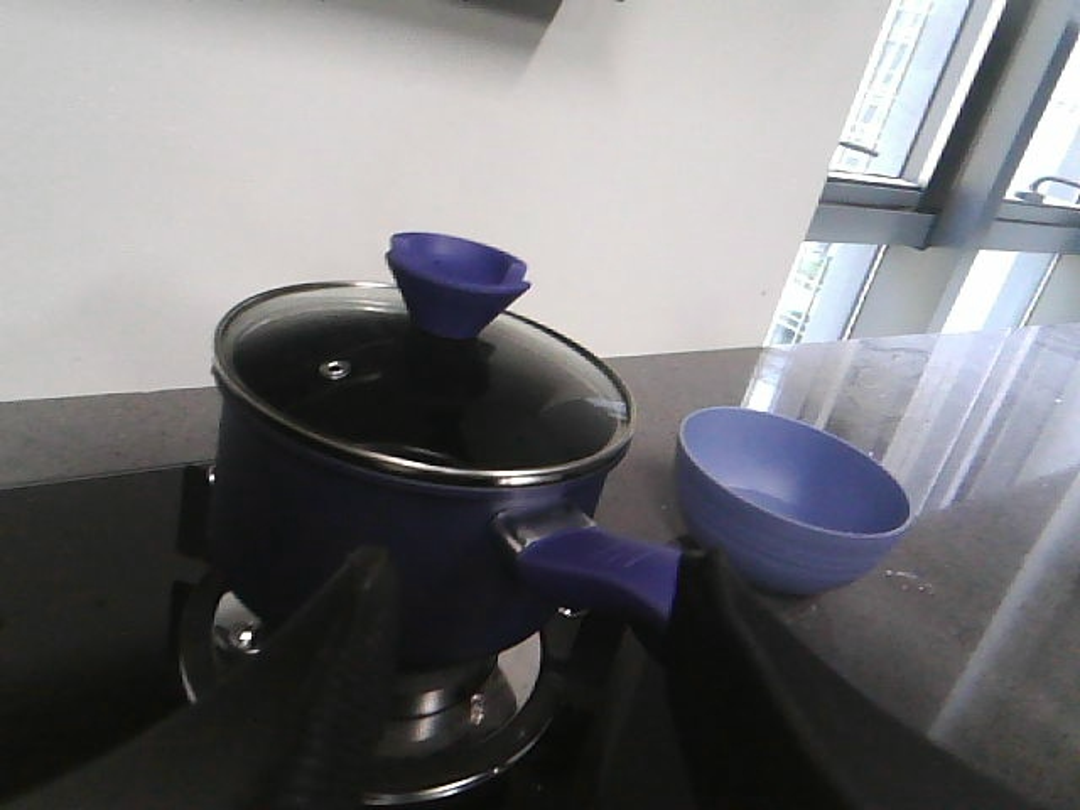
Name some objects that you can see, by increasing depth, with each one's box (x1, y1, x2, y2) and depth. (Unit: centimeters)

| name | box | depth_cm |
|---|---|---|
| dark blue cooking pot | [211, 235, 678, 667] | 27.1 |
| blue bowl | [677, 407, 911, 594] | 57.7 |

